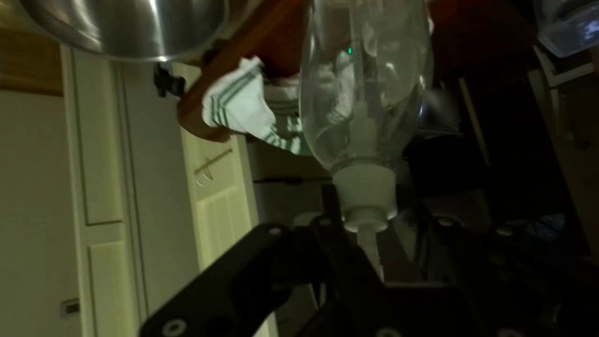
The estimated depth of point (15, 100) from the camera is 2.13 m.
The depth of point (128, 283) exceeds that of point (381, 151) by 1.31 m.
The estimated distance from point (381, 151) to point (107, 140) is 1.73 m.
In the real scene, point (128, 283) and point (15, 100) are separated by 1.54 m, point to point.
Straight-line distance, point (87, 64) to point (127, 300): 1.12 m.
